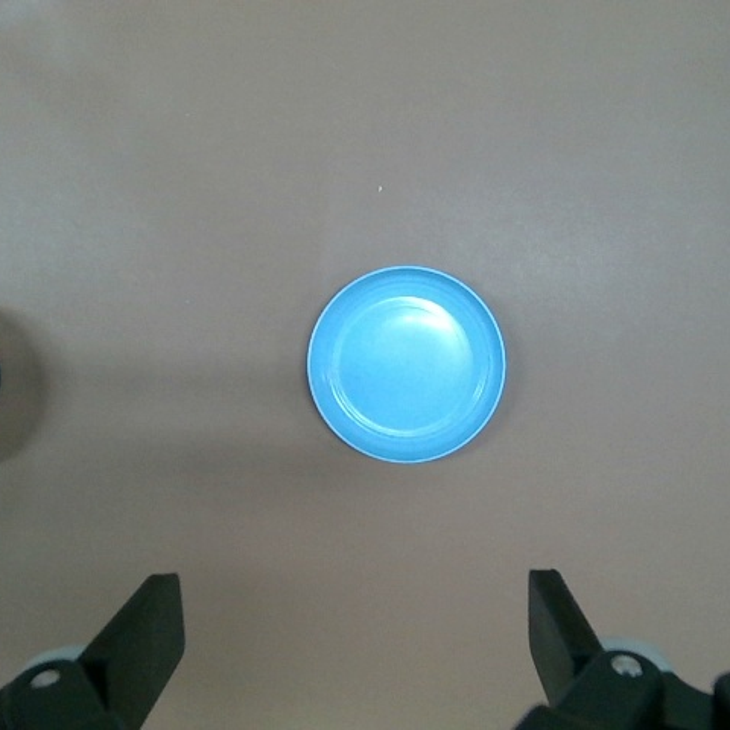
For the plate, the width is 19.6 centimetres.
